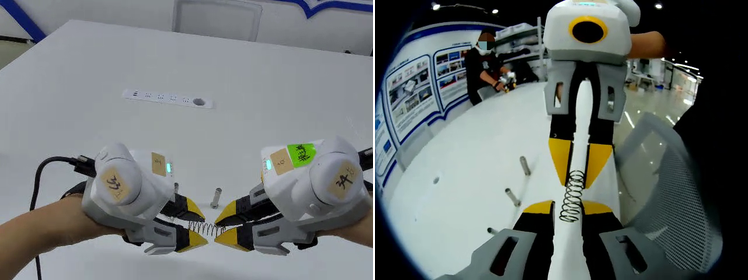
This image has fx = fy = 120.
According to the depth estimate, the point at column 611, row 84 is 4.1 inches from the camera.
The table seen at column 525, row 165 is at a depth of 11.4 inches.
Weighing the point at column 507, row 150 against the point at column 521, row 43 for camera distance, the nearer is the point at column 507, row 150.
